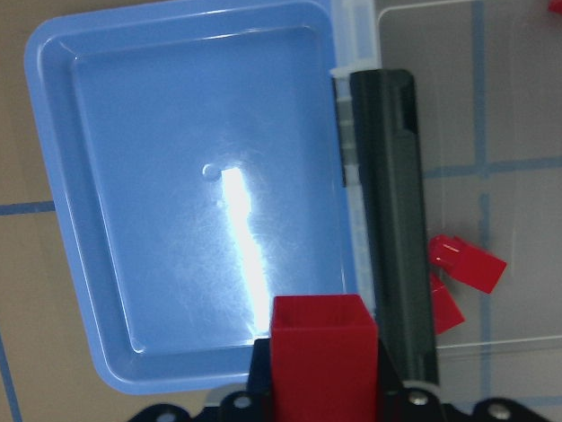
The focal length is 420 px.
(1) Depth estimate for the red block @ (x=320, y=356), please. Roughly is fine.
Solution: Roughly 5 inches
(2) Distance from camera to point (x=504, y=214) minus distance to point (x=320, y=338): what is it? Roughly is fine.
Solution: Roughly 10 inches
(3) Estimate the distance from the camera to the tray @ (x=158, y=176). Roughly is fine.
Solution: Roughly 15 inches
